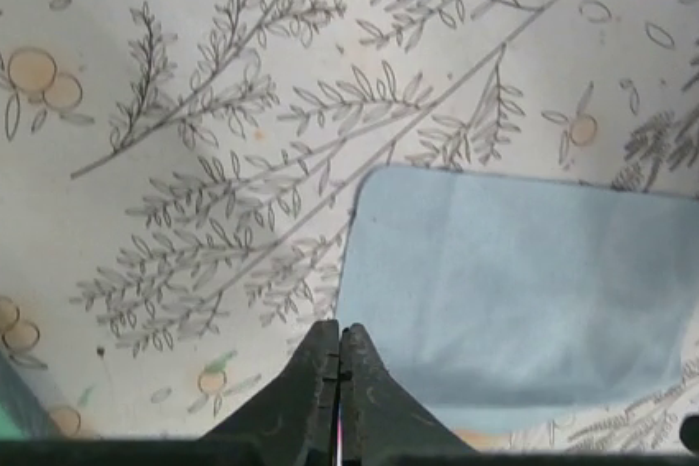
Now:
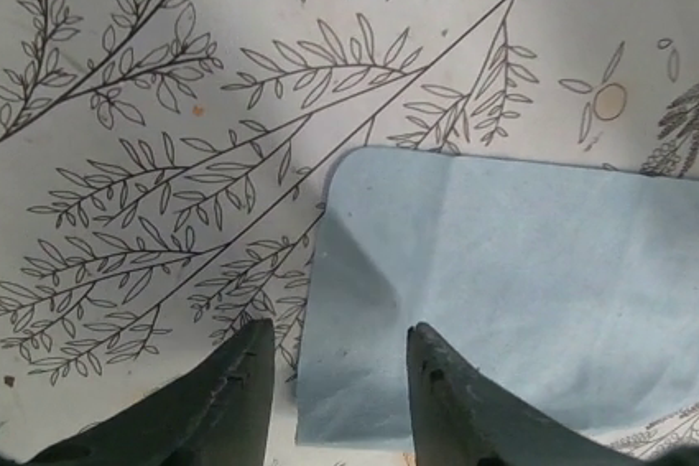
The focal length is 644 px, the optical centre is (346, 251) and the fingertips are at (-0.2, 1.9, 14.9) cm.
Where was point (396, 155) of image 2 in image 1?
[412, 172]
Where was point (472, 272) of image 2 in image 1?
[473, 269]
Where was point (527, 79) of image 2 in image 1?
[515, 112]
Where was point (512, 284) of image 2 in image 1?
[506, 279]
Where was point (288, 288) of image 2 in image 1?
[324, 280]
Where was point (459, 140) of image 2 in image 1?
[462, 161]
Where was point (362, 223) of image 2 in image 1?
[384, 226]
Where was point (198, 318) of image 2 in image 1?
[251, 303]
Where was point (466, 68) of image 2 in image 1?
[467, 103]
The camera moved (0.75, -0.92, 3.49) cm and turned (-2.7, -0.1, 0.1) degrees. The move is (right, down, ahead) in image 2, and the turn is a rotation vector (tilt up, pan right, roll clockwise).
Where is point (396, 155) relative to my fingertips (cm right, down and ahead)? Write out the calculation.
Same point in image 1: (412, 172)
Lens distortion: small
With the camera's turn undone = (412, 172) rotated by (2.7, 0.1, -0.1) degrees = (413, 141)
Parallax in x = 413 - 396 = 17 px
Pixels from centre = 413 - 346 = 67 px
Depth = (focal length * move right - pixels from centre * move ahead) / parallax = (644 * 0.75 - 67 * 3.49) / 17 = (483 - 233.83) / 17 = 249.17 / 17 = 14.7 cm
Right of the camera = (x - centre x) * depth / focal length = (396 - 346) * 14.7 / 644 = 1.1 cm
Down from the camera = (y - centre y) * depth / focal length = (155 - 251) * 14.7 / 644 = -2.2 cm
From the fingertips = (right, down, depth) - fingertips = (1.1, -2.2, 14.7) - (-0.2, 1.9, 14.9) = (1.3, -4.1, -0.2) cm
Is that point where the fingertips would close? no
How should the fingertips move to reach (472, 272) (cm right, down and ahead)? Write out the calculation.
Same point in image 1: (473, 269)
Lens distortion: small
With the camera's turn undone = (473, 269) rotated by (2.7, 0.1, -0.1) degrees = (474, 238)
Parallax in y = 238 - 272 = -34 px
Pixels from centre = 238 - 251 = -13 px
Depth = (focal length * move down - pixels from centre * move ahead) / parallax = (644 * (-0.92) - (-13) * 3.49) / (-34) = (-592.48 - (-45.37)) / (-34) = -547.11 / (-34) = 16.1 cm
Right of the camera = (x - centre x) * depth / focal length = (472 - 346) * 16.1 / 644 = 3.2 cm
Down from the camera = (y - centre y) * depth / focal length = (272 - 251) * 16.1 / 644 = 0.5 cm
From the fingertips = (right, down, depth) - fingertips = (3.2, 0.5, 16.1) - (-0.2, 1.9, 14.9) = (3.4, -1.4, 1.2) cm
Is that point where the fingertips would close? no
